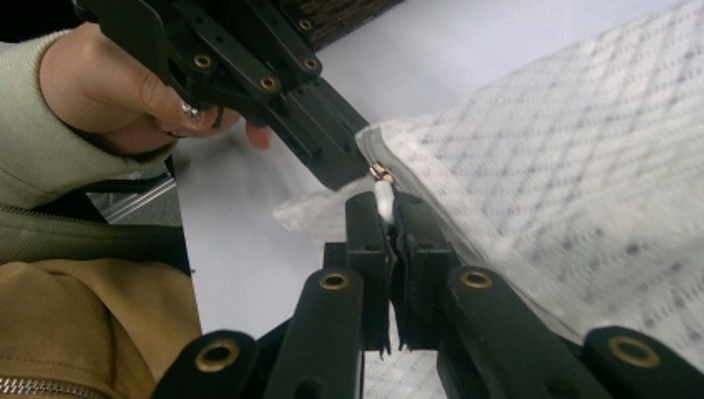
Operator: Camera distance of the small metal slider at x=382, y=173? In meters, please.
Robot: 0.118
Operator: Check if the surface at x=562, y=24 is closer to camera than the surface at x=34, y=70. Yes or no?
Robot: no
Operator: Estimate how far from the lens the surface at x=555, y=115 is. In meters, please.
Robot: 0.173
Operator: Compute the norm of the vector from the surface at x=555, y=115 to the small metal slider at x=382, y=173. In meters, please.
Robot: 0.109
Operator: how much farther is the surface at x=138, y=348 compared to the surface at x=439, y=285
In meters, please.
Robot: 0.148
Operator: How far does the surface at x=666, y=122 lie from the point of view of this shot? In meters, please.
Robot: 0.161
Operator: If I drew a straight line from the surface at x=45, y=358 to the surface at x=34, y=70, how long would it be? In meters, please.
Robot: 0.148
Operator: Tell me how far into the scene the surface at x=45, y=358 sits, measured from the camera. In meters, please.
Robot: 0.190
